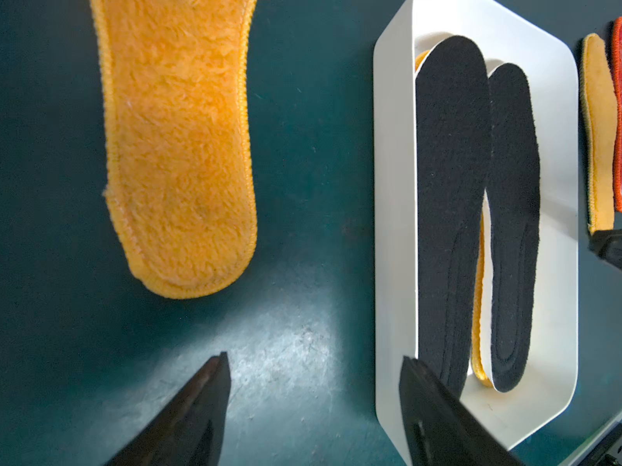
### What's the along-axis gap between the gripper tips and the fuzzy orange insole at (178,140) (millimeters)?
~53 millimeters

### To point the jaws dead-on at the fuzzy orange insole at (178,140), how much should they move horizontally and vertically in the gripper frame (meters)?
Left 0.060 meters / up 0.068 meters

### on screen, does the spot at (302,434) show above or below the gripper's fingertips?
Below

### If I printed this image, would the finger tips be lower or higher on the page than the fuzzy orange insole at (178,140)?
Lower

